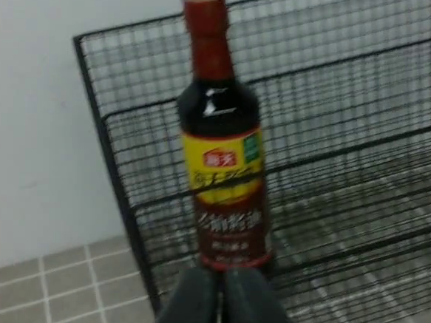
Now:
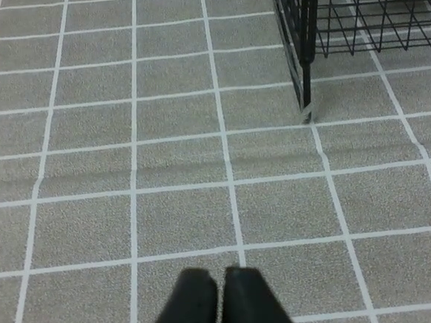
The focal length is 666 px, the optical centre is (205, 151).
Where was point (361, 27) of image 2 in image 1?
out of view
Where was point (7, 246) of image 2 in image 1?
out of view
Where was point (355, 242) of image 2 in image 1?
out of view
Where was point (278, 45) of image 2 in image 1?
out of view
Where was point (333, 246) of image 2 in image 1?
out of view
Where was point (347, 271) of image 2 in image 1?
out of view
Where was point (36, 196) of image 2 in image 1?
out of view
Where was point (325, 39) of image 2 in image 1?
out of view
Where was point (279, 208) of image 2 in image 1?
out of view
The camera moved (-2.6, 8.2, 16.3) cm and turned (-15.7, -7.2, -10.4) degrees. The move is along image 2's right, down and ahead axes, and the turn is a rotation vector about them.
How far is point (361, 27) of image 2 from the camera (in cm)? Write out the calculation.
Match in image 1: out of view, so can't triangulate
Estimated depth ~ 41.2 cm
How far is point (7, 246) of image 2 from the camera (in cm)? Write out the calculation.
Match in image 1: out of view, so can't triangulate
Estimated depth ~ 30.6 cm
